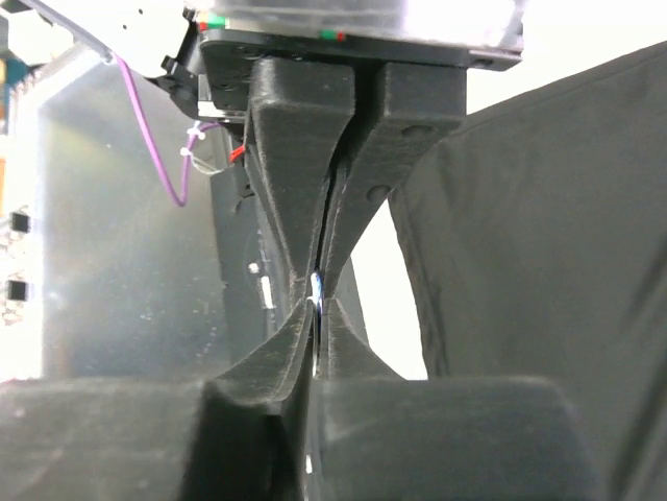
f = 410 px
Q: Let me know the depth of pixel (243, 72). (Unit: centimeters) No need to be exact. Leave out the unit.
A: 10
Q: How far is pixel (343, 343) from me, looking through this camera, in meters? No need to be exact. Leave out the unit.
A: 0.10
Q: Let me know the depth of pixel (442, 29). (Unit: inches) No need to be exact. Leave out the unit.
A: 4
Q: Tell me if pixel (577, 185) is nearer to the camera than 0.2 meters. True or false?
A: False.
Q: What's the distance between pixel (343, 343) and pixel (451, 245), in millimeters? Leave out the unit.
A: 288
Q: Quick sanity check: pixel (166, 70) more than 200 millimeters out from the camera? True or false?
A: True.
